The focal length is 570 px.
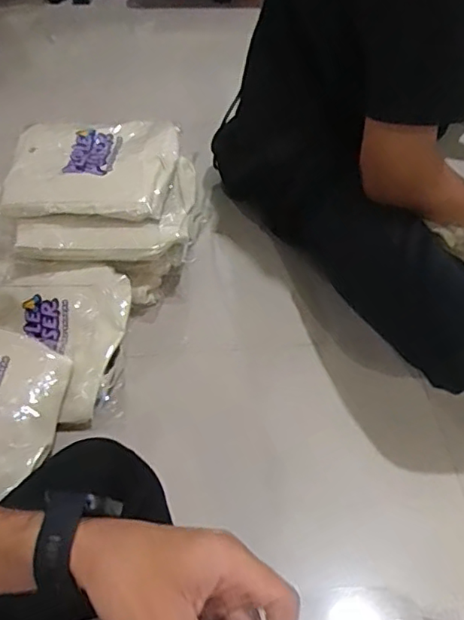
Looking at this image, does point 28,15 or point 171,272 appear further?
point 28,15

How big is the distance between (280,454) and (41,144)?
0.587m

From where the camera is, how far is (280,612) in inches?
12.18

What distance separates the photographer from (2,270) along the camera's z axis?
815 millimetres

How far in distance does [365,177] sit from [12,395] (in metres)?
0.534

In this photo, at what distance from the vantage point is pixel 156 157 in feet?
2.673

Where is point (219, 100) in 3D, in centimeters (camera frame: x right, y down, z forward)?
(-3.0, -51.3, 136.5)

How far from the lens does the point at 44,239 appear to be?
793mm

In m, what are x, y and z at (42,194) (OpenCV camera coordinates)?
(-0.272, -0.165, 0.792)

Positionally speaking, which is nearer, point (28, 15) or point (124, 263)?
point (124, 263)

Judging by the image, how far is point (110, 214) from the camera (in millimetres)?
789

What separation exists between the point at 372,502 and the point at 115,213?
50.1 centimetres

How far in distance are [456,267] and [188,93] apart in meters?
0.913

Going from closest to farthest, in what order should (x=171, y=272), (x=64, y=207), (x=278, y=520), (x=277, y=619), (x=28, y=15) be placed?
1. (x=277, y=619)
2. (x=278, y=520)
3. (x=64, y=207)
4. (x=171, y=272)
5. (x=28, y=15)

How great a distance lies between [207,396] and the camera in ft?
2.534

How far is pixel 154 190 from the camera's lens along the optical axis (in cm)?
79.2

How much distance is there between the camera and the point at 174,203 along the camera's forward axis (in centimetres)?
81.0

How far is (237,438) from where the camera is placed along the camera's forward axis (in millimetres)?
742

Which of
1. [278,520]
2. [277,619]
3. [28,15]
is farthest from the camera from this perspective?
[28,15]

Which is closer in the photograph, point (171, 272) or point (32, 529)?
point (32, 529)

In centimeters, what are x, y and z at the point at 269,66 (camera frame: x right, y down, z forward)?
(5.7, -37.0, 85.0)

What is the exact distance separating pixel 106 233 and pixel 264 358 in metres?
0.286
